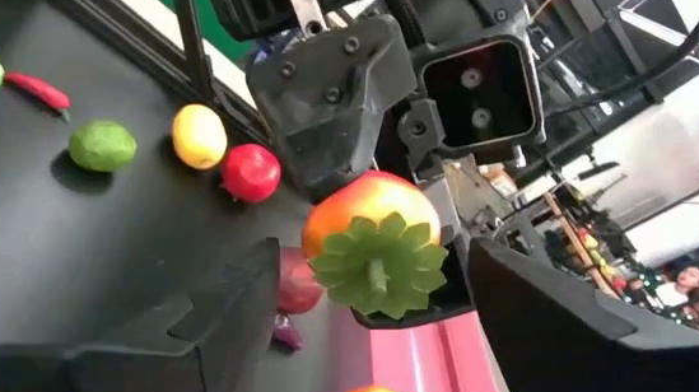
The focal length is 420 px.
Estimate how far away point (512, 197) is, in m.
5.33
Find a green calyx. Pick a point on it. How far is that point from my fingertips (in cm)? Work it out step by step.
Where the fingertips would meet: at (385, 260), depth: about 10.9 cm
Green calyx: at (377, 264), depth: about 8.6 cm
Ahead = object depth - fingertip depth = 8.6 - 10.9 = -2.3 cm
Right of the fingertips: about -0.4 cm
Down from the fingertips: about -0.3 cm
Straight-line distance = sqrt(ahead^2 + right^2 + down^2) = sqrt((-2.3)^2 + (-0.4)^2 + (-0.3)^2) = 2.4 cm
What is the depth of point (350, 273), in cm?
8.8
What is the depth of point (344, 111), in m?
0.12
